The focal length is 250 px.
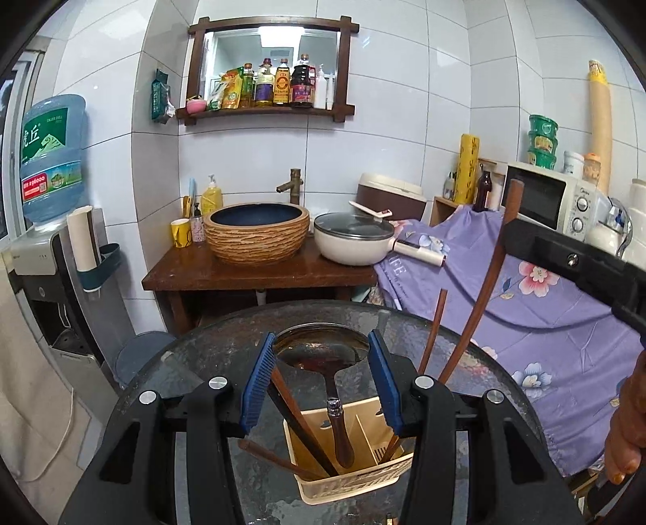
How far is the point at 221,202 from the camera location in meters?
1.022

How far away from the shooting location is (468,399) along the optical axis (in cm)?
6.8

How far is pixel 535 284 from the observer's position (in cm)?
58.1

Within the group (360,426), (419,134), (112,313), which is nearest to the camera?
(360,426)

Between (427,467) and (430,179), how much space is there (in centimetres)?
134.7

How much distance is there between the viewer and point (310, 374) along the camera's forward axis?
425mm

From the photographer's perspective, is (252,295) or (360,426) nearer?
(360,426)

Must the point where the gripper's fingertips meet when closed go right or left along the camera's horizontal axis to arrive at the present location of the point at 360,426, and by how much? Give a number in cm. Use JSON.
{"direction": "right", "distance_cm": 3.7}

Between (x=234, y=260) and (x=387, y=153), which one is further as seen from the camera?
(x=387, y=153)

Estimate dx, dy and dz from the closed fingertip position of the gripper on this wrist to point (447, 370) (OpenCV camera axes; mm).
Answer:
(79, 28, 3)

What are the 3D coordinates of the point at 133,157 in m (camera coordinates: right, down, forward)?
(-0.601, -0.363, 0.551)

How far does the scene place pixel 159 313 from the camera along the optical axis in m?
0.794

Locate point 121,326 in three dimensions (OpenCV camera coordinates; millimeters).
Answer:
(-787, 214, 713)

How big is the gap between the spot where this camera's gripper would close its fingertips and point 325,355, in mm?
23

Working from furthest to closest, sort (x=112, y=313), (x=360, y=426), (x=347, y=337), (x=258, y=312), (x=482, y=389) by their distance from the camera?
(x=112, y=313), (x=258, y=312), (x=482, y=389), (x=360, y=426), (x=347, y=337)

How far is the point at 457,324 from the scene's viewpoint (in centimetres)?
68.1

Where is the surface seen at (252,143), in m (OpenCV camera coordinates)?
(-0.307, -0.563, 0.953)

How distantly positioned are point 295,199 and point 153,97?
73.6 cm

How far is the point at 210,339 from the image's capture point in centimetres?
47.9

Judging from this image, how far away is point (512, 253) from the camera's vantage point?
0.294 ft

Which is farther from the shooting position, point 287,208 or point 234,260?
point 287,208

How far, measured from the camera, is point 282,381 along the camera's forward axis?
0.577 feet

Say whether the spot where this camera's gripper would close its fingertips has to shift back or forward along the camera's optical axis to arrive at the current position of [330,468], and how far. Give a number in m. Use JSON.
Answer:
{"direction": "forward", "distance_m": 0.071}

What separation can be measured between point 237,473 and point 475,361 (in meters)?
0.503

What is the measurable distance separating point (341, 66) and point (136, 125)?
0.860m

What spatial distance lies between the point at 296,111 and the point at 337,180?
0.376 m

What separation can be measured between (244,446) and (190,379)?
0.359 m
